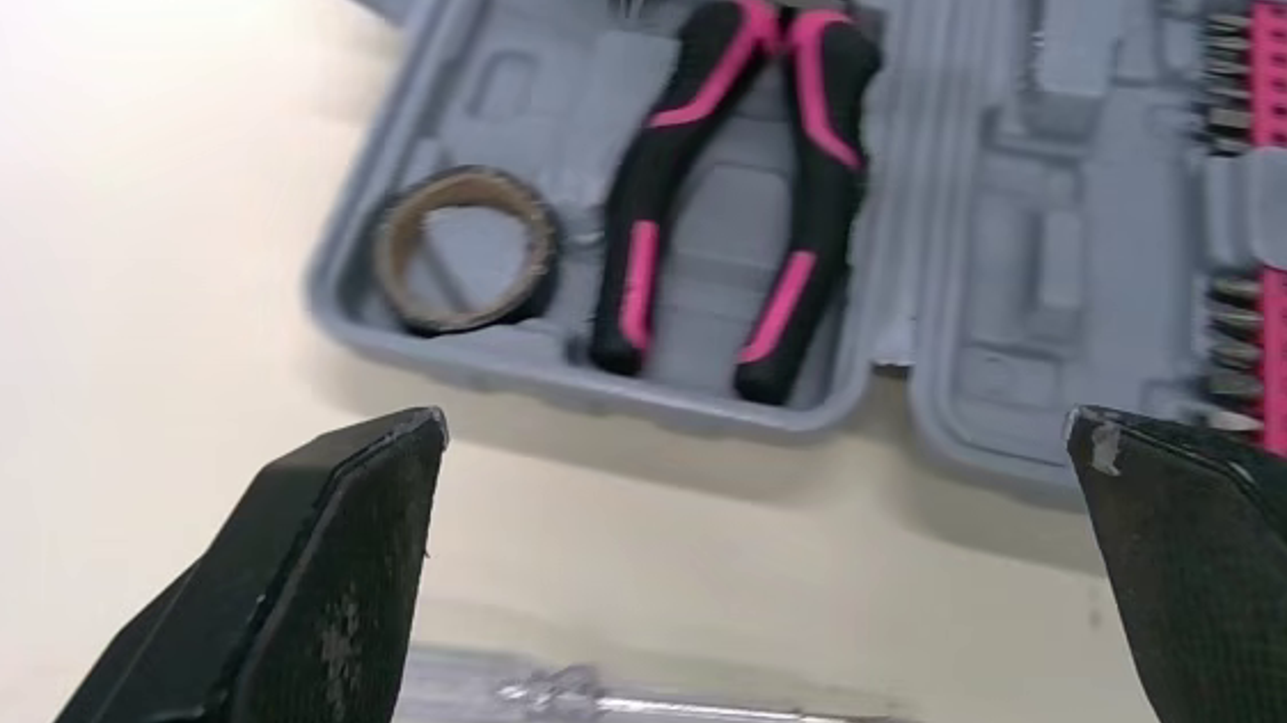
Prompt: Let's figure out how wide the black tape roll at (472, 186) is. No need to be exact.
Response: 41mm

Prompt: Give the depth of the black tape roll at (472, 186) relative to the camera. No need to be exact.
Response: 207mm

Prompt: Find the distance between the black tape roll at (472, 186) and the pliers at (786, 14). No need to be exact.
Response: 89mm

